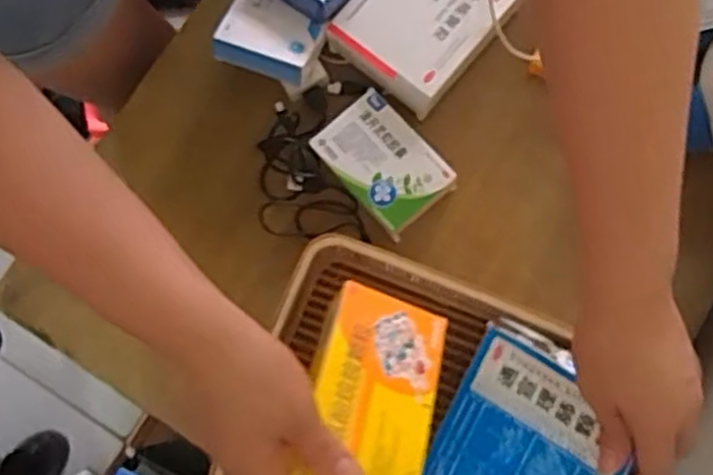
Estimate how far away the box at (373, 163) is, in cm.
62.6
